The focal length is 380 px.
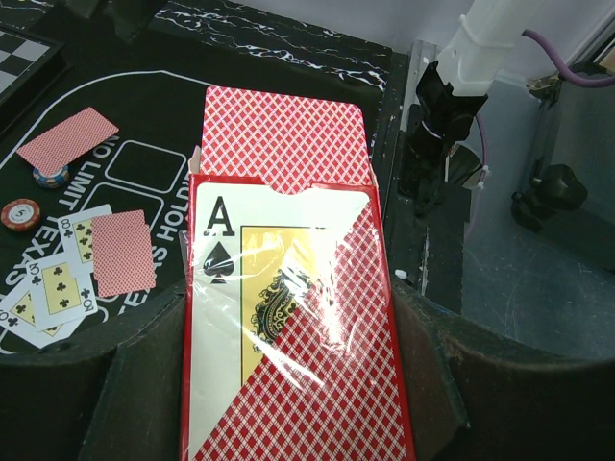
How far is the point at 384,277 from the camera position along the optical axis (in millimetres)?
122

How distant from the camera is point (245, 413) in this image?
10.1 centimetres

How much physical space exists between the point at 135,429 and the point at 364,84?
689 millimetres

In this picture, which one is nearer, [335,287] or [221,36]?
[335,287]

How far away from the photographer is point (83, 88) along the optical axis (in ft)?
1.877

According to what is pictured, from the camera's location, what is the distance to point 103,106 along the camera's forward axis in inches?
22.14

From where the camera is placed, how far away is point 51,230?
1.501 feet

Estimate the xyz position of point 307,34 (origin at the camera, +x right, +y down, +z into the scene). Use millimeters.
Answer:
(15, -385, 722)

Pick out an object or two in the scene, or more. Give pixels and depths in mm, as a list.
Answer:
- red card box [288, 327]: 110 mm
- red-backed card [283, 134]: 137 mm

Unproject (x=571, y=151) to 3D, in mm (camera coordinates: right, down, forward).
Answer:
(389, -118, 534)

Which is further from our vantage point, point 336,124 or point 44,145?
point 44,145

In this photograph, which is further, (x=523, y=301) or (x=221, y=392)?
(x=523, y=301)

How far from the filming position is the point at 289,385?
4.14 inches

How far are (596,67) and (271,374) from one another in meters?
0.837

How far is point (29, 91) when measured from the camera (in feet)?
1.737

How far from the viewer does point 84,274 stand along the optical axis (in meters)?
0.438

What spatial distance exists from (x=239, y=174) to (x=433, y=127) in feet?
1.537

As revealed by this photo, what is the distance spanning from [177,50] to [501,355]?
2.341 feet
